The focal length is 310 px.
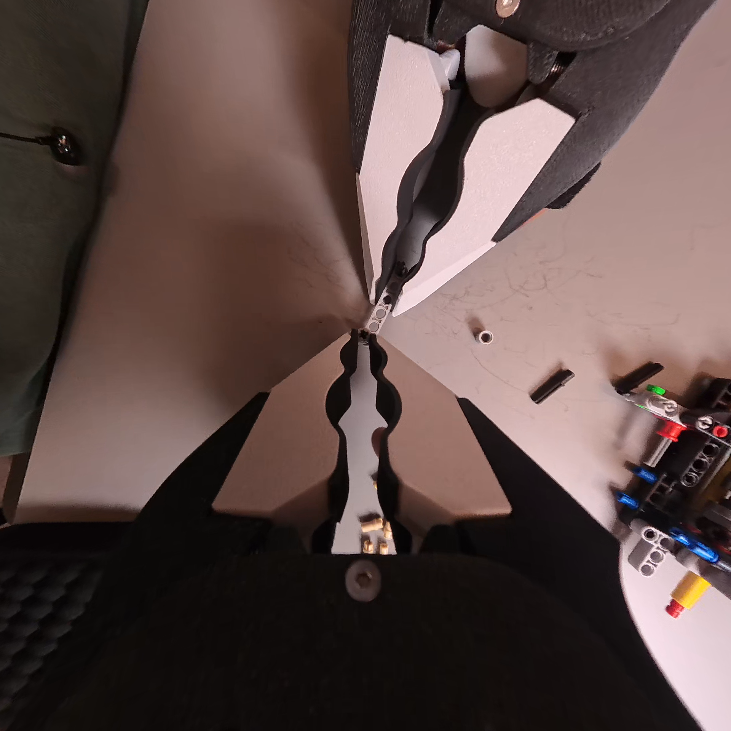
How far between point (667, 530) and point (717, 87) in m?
0.22

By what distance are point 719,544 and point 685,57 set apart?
0.23 meters

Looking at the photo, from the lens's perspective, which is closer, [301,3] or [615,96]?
[615,96]

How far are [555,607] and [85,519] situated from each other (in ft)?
0.89

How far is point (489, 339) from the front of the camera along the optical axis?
6.51 inches

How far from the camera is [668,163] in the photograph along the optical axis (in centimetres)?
15.6

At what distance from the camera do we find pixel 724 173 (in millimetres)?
153

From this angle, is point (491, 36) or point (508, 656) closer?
point (508, 656)

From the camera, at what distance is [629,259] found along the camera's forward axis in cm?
16.0

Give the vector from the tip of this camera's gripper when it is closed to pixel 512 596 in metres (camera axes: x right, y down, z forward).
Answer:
(0.023, 0.050, -0.105)

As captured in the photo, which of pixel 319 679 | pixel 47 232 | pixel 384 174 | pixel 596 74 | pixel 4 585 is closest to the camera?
pixel 319 679

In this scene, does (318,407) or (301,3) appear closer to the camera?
(318,407)

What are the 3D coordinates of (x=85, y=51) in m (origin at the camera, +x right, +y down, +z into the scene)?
(-0.137, -0.154, 0.150)

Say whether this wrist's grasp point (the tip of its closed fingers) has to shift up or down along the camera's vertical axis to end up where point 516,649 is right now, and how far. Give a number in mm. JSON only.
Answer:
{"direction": "down", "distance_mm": 54}

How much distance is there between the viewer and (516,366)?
16.8 cm

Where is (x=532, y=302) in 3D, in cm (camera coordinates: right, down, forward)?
(9.0, -3.4, 16.6)

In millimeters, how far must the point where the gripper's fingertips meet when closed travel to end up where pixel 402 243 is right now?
61

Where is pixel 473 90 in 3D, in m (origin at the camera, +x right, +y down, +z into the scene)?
(0.041, -0.104, 0.116)

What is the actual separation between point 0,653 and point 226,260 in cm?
27.7

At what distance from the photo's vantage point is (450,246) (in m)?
0.13

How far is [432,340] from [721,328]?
5.69 inches

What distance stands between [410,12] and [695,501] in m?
0.24

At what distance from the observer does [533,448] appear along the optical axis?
16.9 cm

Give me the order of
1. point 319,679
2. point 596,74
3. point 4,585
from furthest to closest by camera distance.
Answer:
1. point 4,585
2. point 596,74
3. point 319,679

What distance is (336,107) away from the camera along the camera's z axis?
174 millimetres

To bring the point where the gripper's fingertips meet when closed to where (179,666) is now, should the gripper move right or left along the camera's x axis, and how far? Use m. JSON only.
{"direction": "left", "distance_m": 0.025}

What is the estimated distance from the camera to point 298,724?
0.121 ft
